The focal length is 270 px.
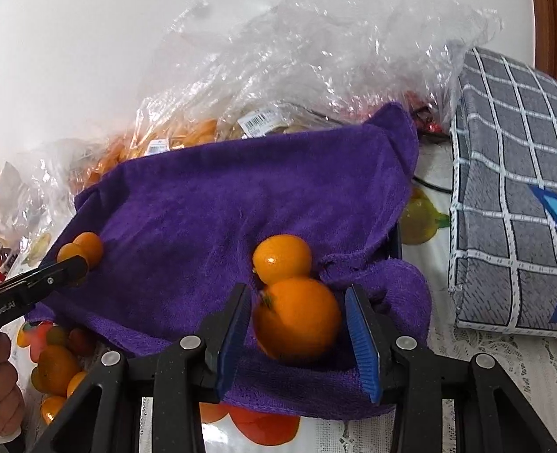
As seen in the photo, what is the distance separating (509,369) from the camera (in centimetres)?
8.9

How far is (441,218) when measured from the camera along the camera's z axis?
18.0 cm

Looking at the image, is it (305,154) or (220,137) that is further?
(220,137)

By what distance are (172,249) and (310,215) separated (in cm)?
11.8

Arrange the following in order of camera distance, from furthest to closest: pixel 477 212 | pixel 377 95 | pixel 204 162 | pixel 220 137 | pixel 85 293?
pixel 220 137
pixel 204 162
pixel 377 95
pixel 85 293
pixel 477 212

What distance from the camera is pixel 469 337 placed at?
0.11 metres

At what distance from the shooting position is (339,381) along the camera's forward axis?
0.304 feet

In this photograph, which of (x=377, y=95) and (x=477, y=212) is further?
(x=377, y=95)

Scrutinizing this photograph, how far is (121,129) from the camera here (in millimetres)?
445

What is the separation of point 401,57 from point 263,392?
0.885 ft

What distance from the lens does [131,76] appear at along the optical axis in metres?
0.38

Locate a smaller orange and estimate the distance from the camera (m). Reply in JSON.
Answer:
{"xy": [281, 259], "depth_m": 0.151}

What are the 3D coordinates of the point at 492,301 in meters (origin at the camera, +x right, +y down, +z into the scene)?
(0.107, 0.039, 0.103)

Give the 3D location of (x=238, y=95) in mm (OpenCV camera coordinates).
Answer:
(-54, -170, 325)

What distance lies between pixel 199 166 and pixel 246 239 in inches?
5.27

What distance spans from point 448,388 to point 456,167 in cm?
17.0

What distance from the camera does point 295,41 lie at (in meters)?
0.27

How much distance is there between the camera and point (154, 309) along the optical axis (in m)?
0.18
